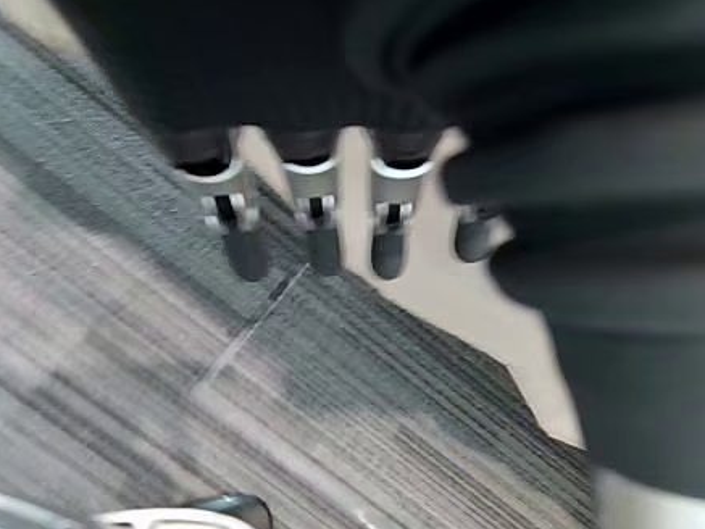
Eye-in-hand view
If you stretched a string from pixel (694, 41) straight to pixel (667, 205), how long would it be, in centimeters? ~1.6 cm
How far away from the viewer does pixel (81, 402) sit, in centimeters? ~51.8 cm
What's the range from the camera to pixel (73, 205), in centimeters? ~55.8 cm
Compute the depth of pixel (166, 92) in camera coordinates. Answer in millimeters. ~86 mm
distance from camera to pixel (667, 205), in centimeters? ~5.4 cm
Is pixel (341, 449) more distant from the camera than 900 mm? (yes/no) no
